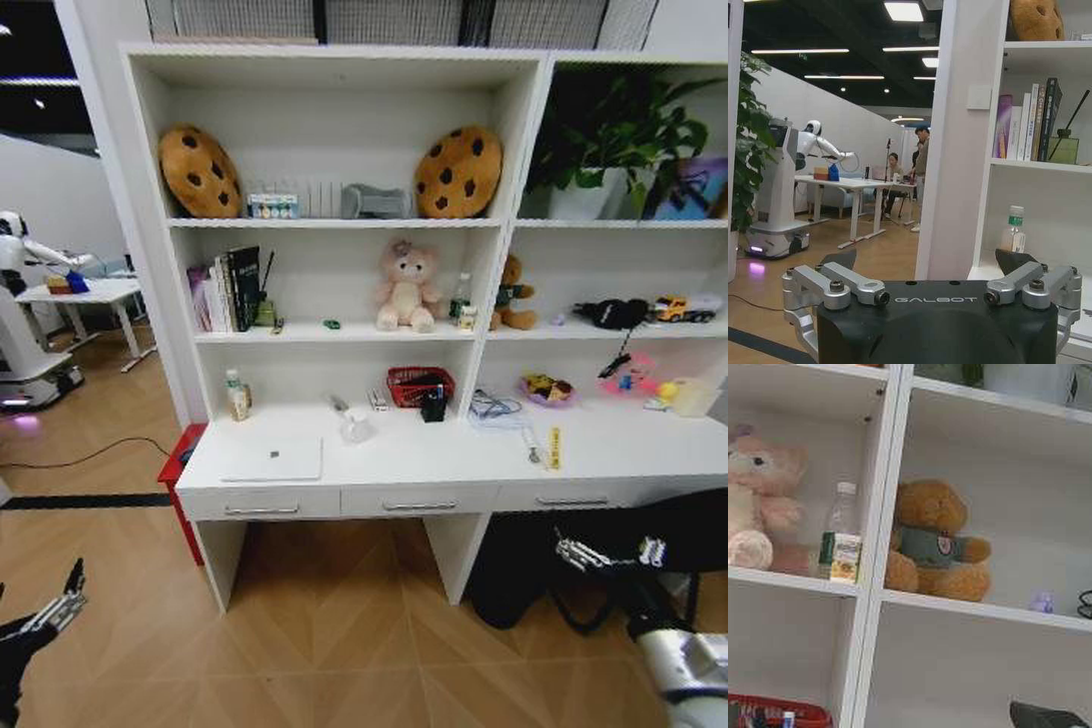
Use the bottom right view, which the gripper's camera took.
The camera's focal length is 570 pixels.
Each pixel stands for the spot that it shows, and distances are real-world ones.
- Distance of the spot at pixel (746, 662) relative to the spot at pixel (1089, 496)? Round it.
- 77 centimetres
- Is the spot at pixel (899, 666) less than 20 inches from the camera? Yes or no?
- no
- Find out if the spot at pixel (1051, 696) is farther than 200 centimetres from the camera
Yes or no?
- no
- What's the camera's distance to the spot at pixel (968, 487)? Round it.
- 117 centimetres
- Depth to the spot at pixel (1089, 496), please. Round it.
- 122 centimetres
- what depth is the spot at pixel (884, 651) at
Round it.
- 110 centimetres
